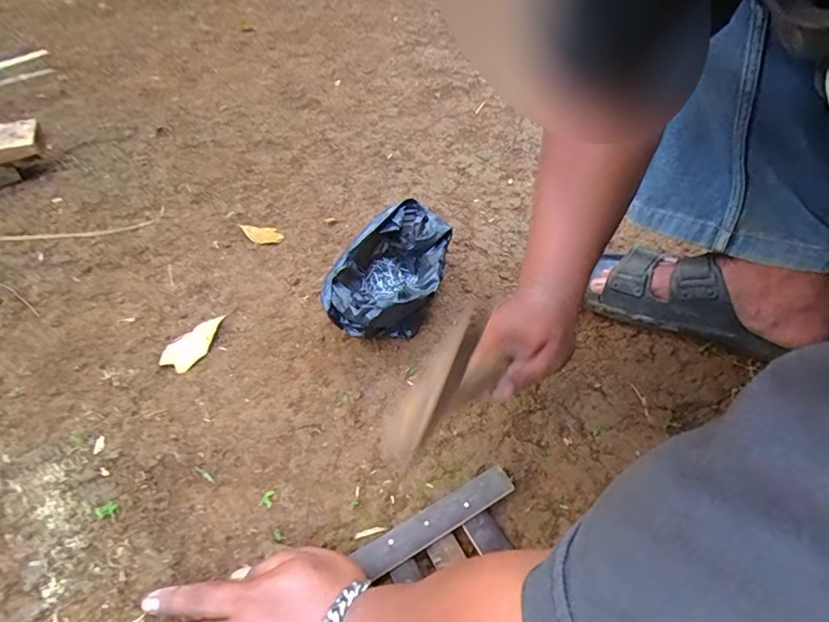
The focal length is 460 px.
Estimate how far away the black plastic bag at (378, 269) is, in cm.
58.1
